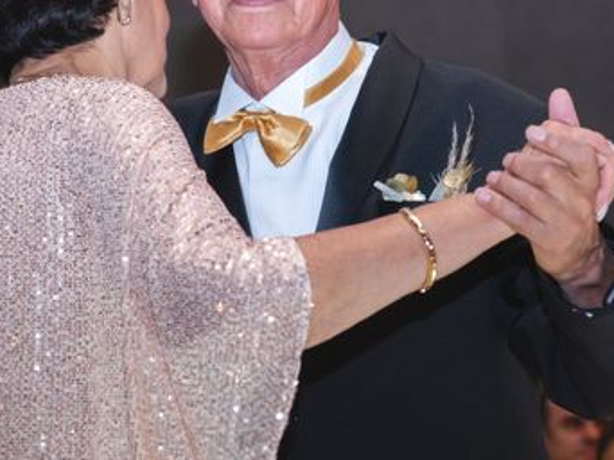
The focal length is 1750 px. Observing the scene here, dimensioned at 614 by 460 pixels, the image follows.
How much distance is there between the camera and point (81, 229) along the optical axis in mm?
1909

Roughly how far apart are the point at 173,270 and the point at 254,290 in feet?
0.28

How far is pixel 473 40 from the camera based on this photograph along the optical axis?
6374 millimetres

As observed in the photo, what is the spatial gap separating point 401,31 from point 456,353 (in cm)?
402

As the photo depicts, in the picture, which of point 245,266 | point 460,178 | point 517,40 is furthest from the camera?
point 517,40

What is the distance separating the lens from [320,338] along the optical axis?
73.8 inches

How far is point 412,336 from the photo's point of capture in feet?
8.32

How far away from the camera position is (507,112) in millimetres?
2696

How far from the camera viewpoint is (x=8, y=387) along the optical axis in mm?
1927

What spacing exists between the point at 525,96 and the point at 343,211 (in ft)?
1.19

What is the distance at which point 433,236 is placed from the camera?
1.97 metres

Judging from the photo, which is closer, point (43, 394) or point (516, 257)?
point (43, 394)

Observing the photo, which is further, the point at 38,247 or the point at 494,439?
the point at 494,439

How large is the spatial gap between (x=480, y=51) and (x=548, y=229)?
4.25m

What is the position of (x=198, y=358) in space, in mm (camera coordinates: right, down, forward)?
(-116, 137, 1864)

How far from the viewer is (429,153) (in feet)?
8.73

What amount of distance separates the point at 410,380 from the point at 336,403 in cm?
11

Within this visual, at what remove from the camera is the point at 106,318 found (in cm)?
189

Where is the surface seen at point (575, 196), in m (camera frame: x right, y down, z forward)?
(0.34, -0.04, 2.22)

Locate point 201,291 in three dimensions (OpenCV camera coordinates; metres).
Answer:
(-0.11, 0.06, 1.81)

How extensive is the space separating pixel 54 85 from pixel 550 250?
2.20 feet

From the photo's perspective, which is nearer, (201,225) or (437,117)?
(201,225)

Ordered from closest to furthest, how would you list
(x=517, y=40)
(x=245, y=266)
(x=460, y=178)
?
(x=245, y=266) → (x=460, y=178) → (x=517, y=40)
